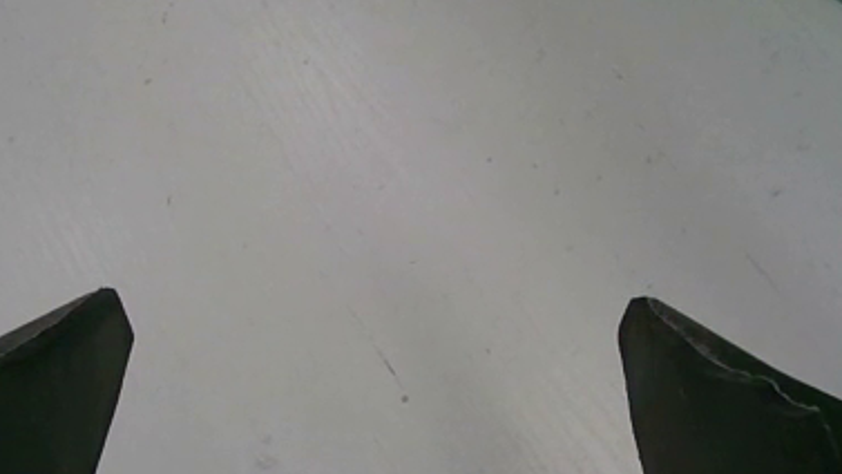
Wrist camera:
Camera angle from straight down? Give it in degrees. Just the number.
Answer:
23
